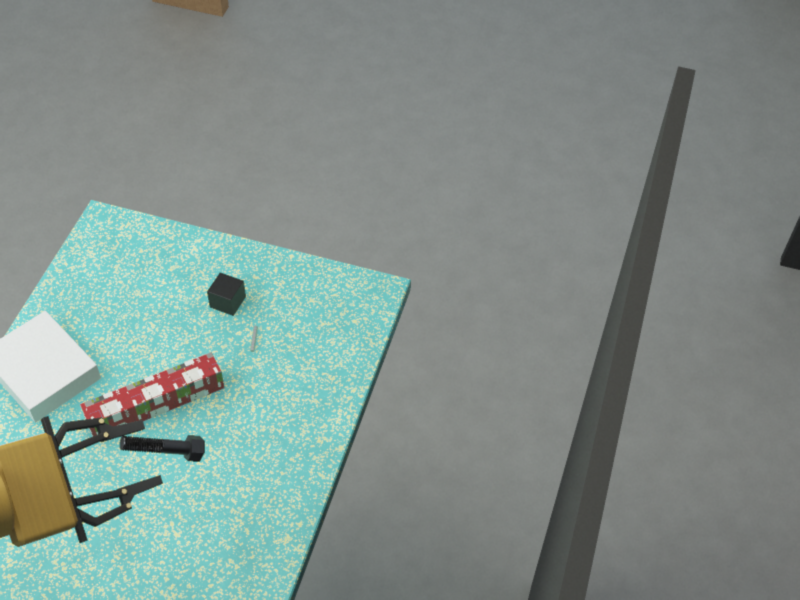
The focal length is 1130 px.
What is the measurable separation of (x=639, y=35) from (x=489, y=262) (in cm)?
105.7

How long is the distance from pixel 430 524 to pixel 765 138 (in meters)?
1.57

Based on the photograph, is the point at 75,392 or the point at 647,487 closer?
the point at 75,392

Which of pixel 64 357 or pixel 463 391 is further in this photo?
pixel 463 391

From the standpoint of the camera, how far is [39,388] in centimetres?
153.0

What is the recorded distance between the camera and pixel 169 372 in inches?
60.64

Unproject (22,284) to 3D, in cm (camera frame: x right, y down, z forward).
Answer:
(-95.7, -3.9, 286.8)

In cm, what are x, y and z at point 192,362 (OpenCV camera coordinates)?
(-28.4, 8.6, 155.1)

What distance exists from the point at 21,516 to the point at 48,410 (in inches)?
18.89

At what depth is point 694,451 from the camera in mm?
2618

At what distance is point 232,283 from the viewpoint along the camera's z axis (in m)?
1.64

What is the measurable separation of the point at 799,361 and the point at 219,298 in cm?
169.8

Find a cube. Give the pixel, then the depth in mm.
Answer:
(226, 294), 1629 mm

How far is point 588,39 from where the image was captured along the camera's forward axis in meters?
3.50

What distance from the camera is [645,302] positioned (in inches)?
42.23

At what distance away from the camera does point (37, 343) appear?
5.167ft

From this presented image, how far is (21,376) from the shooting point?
1541 millimetres

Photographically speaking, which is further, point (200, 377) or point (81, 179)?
point (81, 179)
